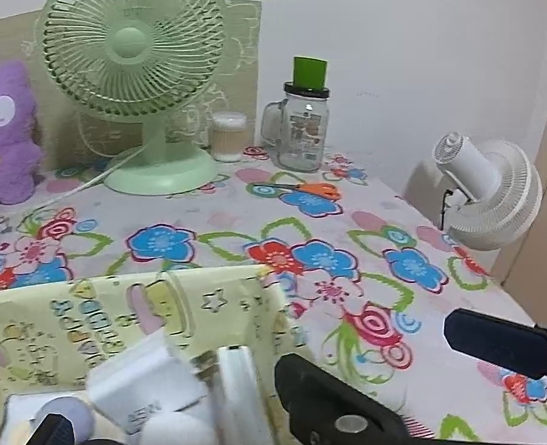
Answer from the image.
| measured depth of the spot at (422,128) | 86.7 cm |
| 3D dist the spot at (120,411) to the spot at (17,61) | 54.7 cm |
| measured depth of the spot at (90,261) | 34.3 cm |
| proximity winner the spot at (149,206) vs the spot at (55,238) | the spot at (55,238) |
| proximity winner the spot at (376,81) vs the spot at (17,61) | the spot at (17,61) |
